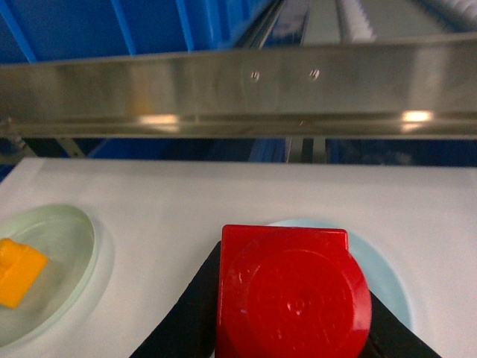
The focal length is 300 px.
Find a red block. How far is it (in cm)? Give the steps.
Location: (295, 297)
Edge pixels: (219, 291), (370, 295)
Apparent size = sqrt((370 - 219)^2 + (295 - 291)^2) = 151 px
Real size ≈ 3.2 cm
Depth = focal length * real size / apparent size = 300 * 3.2 / 151 = 6.4 cm
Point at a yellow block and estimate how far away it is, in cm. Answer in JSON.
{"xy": [22, 262], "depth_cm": 33.6}
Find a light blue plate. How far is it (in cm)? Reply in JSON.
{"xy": [384, 285], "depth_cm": 28.8}
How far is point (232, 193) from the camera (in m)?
0.403
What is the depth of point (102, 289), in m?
0.336
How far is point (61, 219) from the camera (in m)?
0.406
